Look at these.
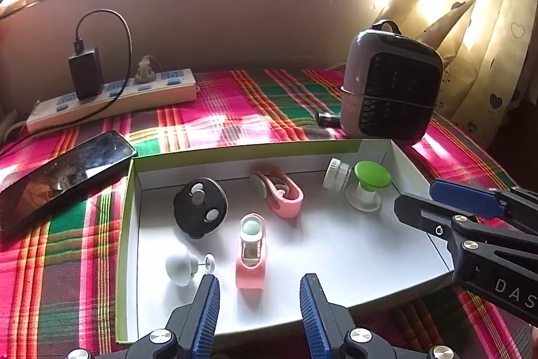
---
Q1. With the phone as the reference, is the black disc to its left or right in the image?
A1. Right

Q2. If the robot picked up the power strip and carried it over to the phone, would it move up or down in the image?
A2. Down

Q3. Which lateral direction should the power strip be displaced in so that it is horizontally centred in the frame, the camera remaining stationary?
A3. Right

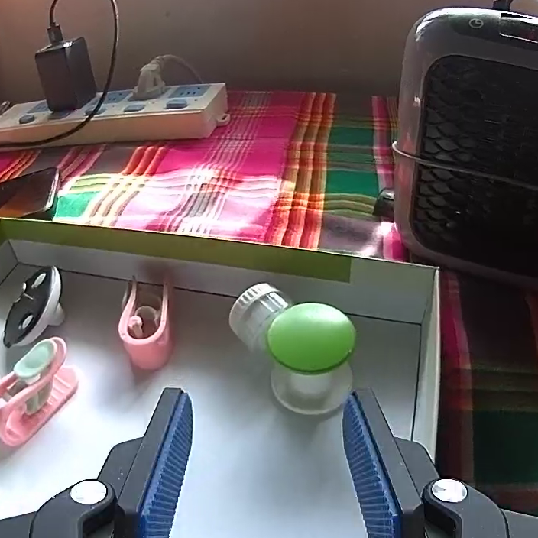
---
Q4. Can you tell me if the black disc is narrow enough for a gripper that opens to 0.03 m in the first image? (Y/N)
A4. N

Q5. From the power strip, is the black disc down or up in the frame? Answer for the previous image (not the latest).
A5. Down

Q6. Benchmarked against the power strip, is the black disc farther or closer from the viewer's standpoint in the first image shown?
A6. Closer

